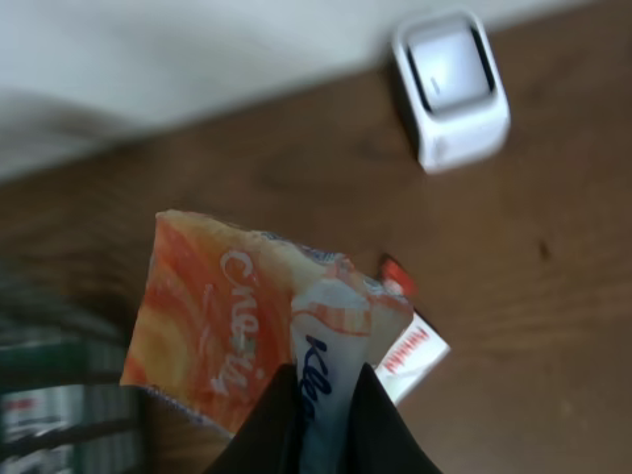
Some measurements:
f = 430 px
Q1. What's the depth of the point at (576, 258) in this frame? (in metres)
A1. 0.413 m

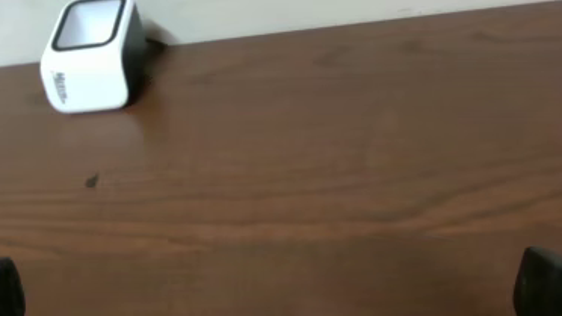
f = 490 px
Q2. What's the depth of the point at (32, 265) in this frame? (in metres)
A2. 0.339 m

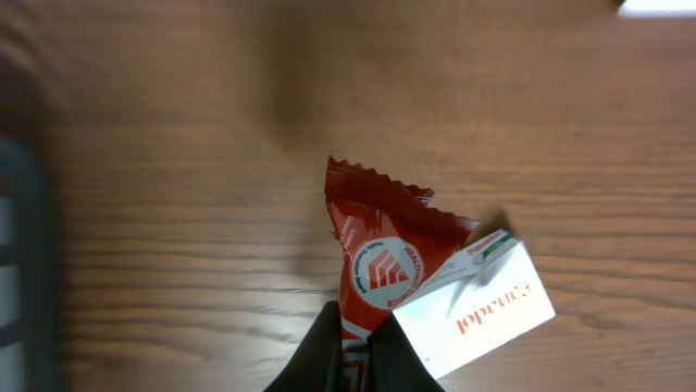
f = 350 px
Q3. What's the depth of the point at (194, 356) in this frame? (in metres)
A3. 0.218 m

